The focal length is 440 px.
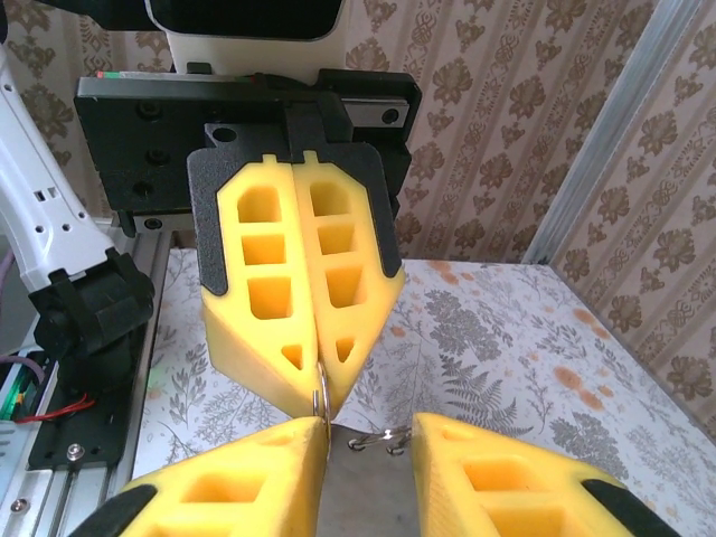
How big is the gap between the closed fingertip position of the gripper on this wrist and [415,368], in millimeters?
490

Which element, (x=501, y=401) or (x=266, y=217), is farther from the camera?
(x=501, y=401)

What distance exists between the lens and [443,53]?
0.647m

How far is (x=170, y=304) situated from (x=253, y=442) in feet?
1.756

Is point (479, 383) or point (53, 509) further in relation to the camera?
point (479, 383)

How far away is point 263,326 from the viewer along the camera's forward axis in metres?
0.100

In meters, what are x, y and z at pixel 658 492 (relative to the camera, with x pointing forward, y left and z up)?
(0.495, -0.340, -0.257)

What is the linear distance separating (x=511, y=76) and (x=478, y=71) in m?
0.061

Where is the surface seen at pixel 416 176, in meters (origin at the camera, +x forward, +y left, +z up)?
(0.766, -0.097, 0.161)

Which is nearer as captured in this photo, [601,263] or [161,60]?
[161,60]

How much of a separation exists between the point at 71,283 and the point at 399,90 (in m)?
0.330

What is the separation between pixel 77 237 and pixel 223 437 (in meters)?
0.230

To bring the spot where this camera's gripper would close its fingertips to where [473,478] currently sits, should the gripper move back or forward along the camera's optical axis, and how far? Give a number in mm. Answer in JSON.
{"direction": "back", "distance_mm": 21}

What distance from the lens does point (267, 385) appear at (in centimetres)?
10.5

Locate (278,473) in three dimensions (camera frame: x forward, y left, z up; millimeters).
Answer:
(67, 13, -32)

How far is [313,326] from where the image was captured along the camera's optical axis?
0.103 m

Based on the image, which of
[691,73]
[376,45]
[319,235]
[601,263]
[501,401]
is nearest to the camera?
[319,235]

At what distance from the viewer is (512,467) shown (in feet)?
0.232

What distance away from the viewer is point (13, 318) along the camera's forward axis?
19.41 inches

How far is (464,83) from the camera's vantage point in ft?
2.240

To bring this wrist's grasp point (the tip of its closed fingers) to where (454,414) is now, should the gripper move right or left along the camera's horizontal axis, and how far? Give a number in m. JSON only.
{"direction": "right", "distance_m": 0.111}

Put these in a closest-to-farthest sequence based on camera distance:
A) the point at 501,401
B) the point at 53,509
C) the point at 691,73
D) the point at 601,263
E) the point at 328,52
the point at 328,52, the point at 53,509, the point at 501,401, the point at 691,73, the point at 601,263

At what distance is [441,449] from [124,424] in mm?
433

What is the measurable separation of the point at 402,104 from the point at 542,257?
0.872 m

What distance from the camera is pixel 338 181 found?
0.383 feet

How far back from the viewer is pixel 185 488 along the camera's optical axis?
0.208 feet

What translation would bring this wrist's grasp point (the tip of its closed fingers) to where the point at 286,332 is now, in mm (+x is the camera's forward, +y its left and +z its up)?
(7, 18, 21)
